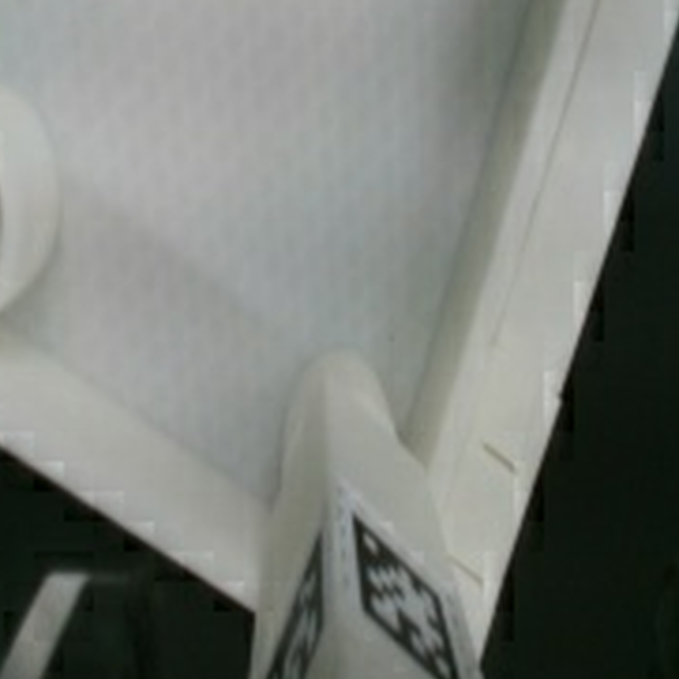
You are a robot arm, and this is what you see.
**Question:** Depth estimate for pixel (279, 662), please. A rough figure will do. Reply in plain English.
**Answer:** That's 4 inches.

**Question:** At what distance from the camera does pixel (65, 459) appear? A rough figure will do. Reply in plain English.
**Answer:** The depth is 6 inches.

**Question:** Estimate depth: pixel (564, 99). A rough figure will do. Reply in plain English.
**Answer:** Its depth is about 6 inches.

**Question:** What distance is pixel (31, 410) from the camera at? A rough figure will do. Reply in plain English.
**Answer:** Looks like 6 inches.

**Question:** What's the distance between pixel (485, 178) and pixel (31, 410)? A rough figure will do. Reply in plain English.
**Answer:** Around 5 inches, point to point.

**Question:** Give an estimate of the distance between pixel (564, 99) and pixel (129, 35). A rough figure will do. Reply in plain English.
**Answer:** About 5 inches.

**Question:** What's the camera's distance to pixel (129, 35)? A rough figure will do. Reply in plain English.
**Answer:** Around 6 inches.

